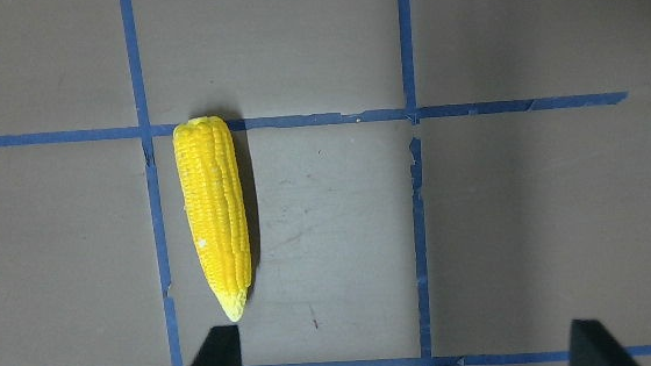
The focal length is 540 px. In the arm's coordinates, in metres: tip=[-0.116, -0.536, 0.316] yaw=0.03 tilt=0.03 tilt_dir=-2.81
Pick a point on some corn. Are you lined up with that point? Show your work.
Corn: pixel (205, 146)
Spot straight below the gripper: (386, 161)
Gap right in the picture ≈ -0.151 m
Gap up in the picture ≈ 0.022 m
Picture right, in the arm's axes = (cos(yaw), sin(yaw)) = (cos(0.03), sin(0.03)) = (1.000, 0.030)
Picture up, in the arm's axes = (-sin(yaw), cos(yaw)) = (-0.030, 1.000)
Move = gap right × picture right + gap up × picture up = -0.151 × (1.000, 0.030) + 0.022 × (-0.030, 1.000) = (-0.152, 0.017) m
Target = tip + move = (-0.116, -0.536) + (-0.152, 0.017) = (-0.268, -0.519) m
Length of the move = √((-0.152)² + 0.017²) = 0.153 m
Lined up (within 0.02 m)? 0.153 ≥ 0.02, so no
